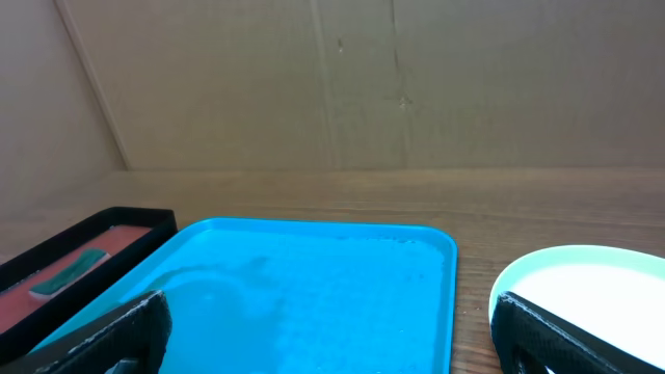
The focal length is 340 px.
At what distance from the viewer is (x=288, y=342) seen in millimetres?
316

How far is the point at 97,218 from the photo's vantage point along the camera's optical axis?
59.8 cm

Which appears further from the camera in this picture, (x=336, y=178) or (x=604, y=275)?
(x=336, y=178)

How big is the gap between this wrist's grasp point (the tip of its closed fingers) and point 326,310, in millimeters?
266

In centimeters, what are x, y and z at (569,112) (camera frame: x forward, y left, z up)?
(50.2, -36.2, 11.0)

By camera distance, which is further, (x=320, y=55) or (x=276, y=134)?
(x=276, y=134)

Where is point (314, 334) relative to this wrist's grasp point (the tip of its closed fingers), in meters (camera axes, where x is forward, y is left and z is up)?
(0.224, 0.014, -0.106)

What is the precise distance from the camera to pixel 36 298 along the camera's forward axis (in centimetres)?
42.9

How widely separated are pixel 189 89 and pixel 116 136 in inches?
13.62

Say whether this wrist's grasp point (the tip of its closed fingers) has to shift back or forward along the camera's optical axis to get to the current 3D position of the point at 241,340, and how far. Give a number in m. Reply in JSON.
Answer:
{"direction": "forward", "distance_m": 0.234}

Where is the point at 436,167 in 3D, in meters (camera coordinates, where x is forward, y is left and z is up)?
(0.616, -0.196, 0.033)

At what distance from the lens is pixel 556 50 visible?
478mm

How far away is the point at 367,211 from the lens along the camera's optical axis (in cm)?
51.8

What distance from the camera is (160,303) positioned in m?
0.091

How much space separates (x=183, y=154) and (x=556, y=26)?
0.821 meters

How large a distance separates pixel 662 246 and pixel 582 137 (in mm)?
222

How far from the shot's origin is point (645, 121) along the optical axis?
47.0 cm

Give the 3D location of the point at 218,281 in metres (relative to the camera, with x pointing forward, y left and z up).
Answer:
(0.422, 0.139, -0.120)

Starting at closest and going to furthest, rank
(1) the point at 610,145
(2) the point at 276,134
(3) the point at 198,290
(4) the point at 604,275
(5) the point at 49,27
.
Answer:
(4) the point at 604,275, (3) the point at 198,290, (1) the point at 610,145, (2) the point at 276,134, (5) the point at 49,27

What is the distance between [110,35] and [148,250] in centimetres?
62.0

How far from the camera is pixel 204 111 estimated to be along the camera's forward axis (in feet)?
2.590

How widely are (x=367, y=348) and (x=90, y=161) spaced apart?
1015 millimetres

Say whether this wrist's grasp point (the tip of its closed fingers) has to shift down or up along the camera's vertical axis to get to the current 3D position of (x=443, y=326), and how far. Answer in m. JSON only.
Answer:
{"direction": "down", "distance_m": 0.091}

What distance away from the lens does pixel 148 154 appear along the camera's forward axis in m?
0.935

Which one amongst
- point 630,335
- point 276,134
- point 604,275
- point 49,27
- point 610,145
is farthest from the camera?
point 49,27

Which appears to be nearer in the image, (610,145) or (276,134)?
(610,145)

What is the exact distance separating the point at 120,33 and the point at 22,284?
1.942ft
